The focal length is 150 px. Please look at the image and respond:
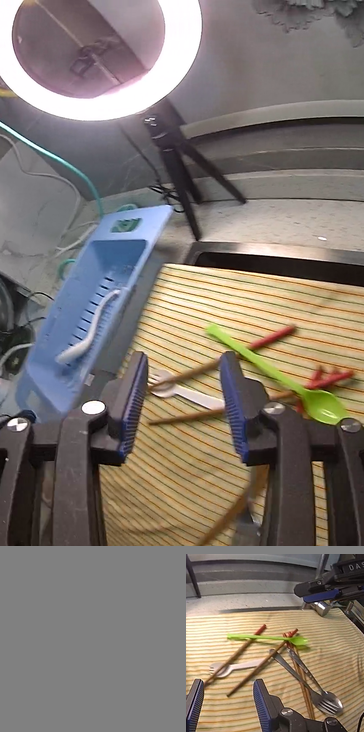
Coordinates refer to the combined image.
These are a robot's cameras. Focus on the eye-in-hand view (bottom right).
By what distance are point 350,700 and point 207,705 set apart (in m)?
0.268

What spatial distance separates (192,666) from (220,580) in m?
0.336

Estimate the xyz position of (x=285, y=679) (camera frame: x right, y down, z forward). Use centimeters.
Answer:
(2.1, 6.5, 27.8)

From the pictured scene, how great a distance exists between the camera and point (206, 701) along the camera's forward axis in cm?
20.2

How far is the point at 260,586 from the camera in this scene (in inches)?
20.75

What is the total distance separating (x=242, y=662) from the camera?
27.6cm

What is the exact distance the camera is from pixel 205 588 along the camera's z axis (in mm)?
440

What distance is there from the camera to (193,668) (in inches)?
9.18

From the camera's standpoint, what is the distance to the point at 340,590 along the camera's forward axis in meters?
0.222

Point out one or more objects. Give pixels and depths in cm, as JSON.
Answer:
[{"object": "white plastic fork", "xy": [231, 668], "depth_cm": 25.7}, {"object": "metal fork", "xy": [327, 702], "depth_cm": 25.7}, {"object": "green plastic spoon", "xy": [264, 638], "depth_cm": 31.9}]

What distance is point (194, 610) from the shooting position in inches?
15.60

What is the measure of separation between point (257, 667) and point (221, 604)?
272 mm

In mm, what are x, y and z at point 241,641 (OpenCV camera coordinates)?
(-69, -3, 309)

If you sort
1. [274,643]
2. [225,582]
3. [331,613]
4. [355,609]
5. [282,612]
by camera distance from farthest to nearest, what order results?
1. [355,609]
2. [331,613]
3. [225,582]
4. [282,612]
5. [274,643]

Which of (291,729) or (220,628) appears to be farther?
(220,628)

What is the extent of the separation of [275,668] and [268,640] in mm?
72

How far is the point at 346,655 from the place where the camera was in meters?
0.365

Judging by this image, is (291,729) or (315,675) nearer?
(291,729)
